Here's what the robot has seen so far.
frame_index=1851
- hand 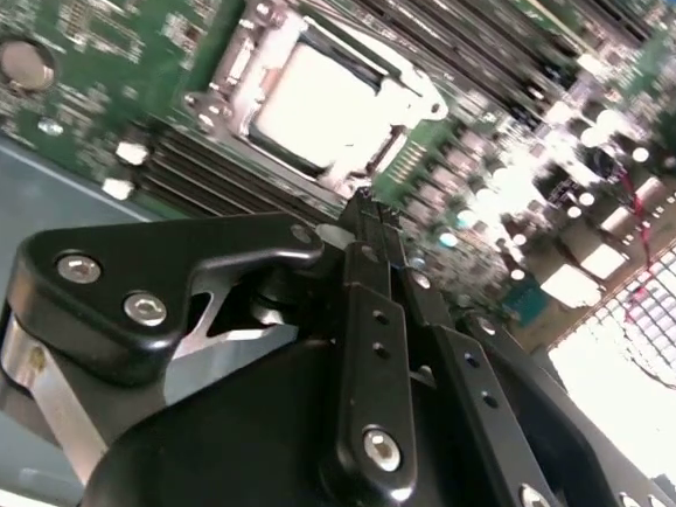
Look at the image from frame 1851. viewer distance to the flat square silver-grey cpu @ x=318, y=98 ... 19.8 centimetres.
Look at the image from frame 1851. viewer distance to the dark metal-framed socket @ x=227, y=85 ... 19.8 centimetres.
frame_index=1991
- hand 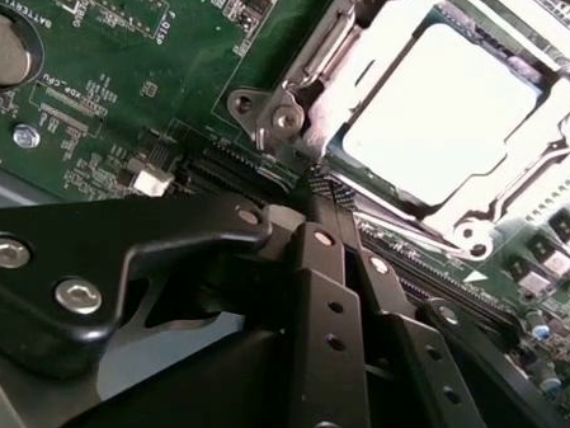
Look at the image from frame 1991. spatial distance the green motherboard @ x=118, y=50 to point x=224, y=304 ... 8.1 centimetres.
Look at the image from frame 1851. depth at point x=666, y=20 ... 18.9 centimetres.
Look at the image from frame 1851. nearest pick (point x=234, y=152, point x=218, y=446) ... Point x=218, y=446.
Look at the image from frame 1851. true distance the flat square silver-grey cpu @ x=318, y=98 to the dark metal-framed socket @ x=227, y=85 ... 4.0 centimetres.
